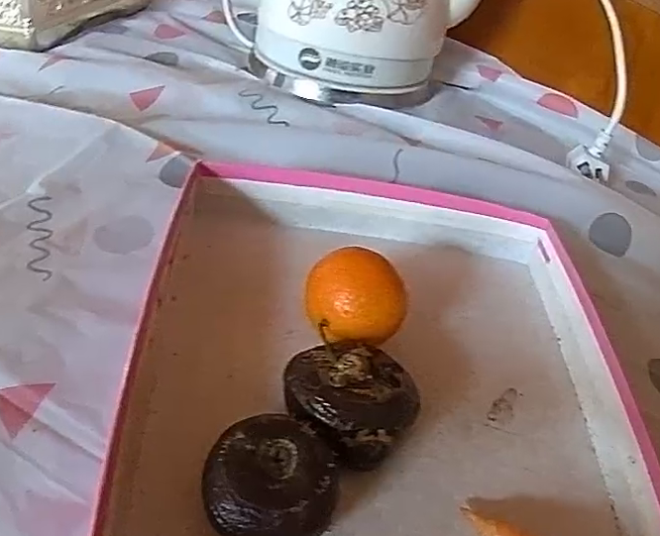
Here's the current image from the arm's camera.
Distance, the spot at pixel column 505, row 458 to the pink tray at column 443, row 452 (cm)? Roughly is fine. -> 3 cm
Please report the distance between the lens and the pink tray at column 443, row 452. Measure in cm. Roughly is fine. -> 22 cm
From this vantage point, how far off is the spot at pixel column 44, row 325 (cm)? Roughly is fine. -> 23 cm
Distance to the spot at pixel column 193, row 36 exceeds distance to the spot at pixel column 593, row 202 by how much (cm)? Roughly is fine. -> 15 cm
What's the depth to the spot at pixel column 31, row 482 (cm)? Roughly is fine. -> 18 cm
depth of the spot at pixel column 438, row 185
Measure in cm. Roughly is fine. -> 37 cm
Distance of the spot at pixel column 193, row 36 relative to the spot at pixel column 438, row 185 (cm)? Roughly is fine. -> 29 cm
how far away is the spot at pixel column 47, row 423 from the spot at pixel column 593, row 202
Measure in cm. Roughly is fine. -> 34 cm
